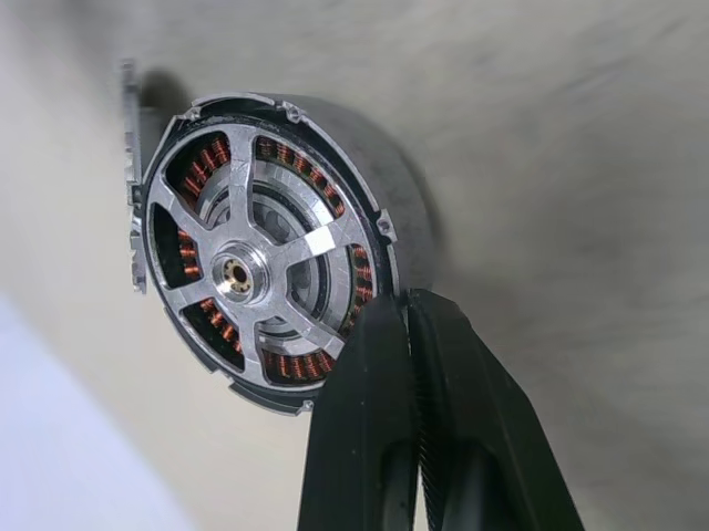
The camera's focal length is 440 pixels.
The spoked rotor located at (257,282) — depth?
Roughly 0.112 m from the viewpoint.

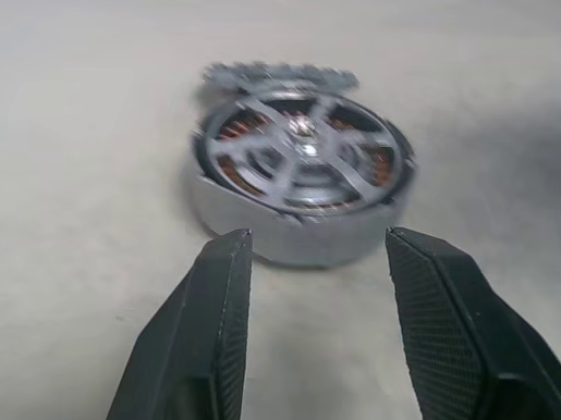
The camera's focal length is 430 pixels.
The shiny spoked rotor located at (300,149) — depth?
Roughly 0.175 m from the viewpoint.

